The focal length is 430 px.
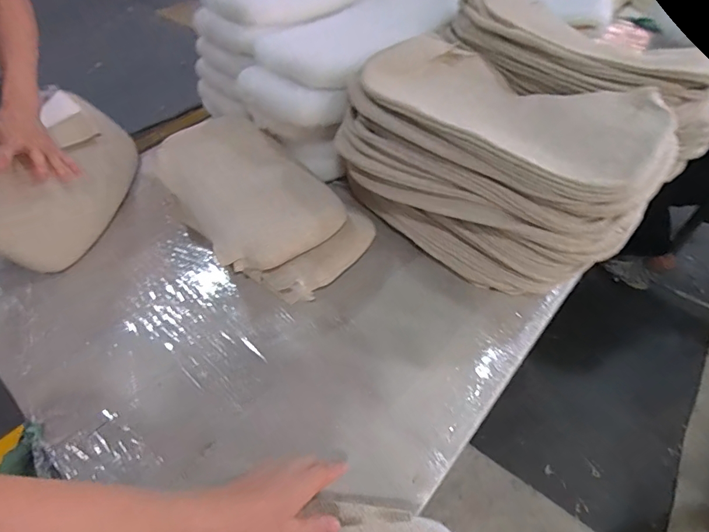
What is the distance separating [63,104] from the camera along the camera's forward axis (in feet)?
3.150

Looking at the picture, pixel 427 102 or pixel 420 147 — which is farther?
pixel 427 102

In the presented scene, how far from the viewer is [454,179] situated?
0.642m

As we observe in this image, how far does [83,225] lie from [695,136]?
1.174 meters

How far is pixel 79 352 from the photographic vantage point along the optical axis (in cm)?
71.8

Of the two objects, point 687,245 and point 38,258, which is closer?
point 38,258

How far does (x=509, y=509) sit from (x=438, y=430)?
745 millimetres

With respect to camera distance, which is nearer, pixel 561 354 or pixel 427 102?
pixel 427 102

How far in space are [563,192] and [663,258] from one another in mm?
1292

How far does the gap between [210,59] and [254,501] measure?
967 millimetres

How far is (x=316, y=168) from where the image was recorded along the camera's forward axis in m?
0.969

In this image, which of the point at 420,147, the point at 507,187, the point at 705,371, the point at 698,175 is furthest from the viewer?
the point at 705,371

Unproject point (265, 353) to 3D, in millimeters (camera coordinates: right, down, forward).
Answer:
(-147, 144, 698)

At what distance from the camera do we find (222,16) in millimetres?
914

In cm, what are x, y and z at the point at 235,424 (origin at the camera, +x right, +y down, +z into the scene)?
(-17.5, 23.5, 62.8)

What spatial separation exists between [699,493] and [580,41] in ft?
4.074

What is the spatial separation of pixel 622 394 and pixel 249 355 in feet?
4.015

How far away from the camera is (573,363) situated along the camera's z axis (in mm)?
1400

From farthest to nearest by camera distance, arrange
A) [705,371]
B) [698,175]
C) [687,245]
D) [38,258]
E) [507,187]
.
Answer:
[687,245] → [705,371] → [698,175] → [38,258] → [507,187]

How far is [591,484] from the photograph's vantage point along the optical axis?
4.025 ft

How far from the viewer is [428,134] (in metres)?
0.622

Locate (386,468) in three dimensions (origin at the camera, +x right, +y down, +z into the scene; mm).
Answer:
(43, 275, 578)

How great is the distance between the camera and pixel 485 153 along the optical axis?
1.892 ft
